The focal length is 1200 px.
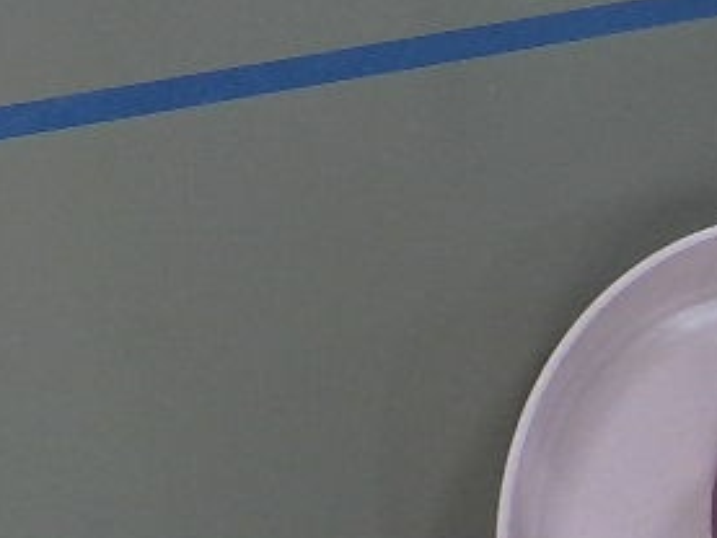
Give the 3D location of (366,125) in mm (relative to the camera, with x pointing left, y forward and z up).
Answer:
(-2, 370, 44)

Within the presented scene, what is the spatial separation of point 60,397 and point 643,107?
202mm

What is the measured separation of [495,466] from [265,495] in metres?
0.07

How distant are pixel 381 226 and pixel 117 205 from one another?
0.263ft

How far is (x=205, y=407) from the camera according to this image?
1.159 ft

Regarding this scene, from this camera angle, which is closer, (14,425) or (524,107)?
(14,425)

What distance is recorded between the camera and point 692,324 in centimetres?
37.7

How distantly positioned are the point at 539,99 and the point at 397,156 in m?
0.05

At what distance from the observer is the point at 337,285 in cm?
36.4

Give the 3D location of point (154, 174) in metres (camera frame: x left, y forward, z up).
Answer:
(0.061, 0.355, 0.028)

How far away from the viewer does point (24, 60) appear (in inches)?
13.78

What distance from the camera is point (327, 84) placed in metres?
0.37

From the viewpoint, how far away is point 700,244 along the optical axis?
360mm

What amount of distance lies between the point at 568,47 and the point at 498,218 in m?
0.06

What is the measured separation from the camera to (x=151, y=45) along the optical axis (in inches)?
14.10

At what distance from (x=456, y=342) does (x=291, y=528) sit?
0.241 ft

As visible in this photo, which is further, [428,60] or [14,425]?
[428,60]

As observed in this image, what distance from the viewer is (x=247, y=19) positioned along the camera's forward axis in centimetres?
36.5

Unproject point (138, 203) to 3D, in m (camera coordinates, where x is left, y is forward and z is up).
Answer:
(0.065, 0.354, 0.019)

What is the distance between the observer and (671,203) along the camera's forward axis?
0.39 m

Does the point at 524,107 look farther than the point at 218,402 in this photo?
Yes
